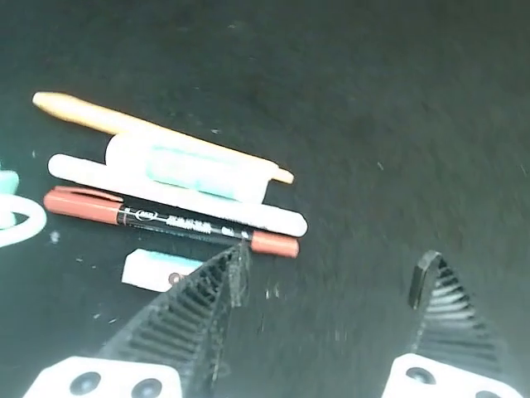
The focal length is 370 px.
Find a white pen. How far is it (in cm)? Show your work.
Pixel: (78, 170)
Opposite edges: (49, 163), (306, 227)
Apparent span = √((306 - 49)² + (227 - 163)²) = 265 px
Actual span ≈ 15.2 cm
Depth = focal length · actual span / apparent span = 370 · 15.2 / 265 = 21.2 cm
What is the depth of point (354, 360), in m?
0.238
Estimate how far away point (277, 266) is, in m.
0.234
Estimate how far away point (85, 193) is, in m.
0.221
